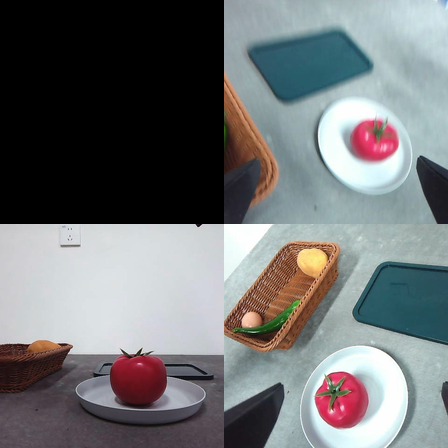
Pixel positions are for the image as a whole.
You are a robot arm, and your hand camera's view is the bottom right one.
Need to know: does aligning with the long green chilli pepper at pixel (270, 324) require a leftward move of the jaws?
Answer:
yes
What advance is still needed to bring the fingertips level with the long green chilli pepper at pixel (270, 324)?
Answer:
approximately 334 millimetres
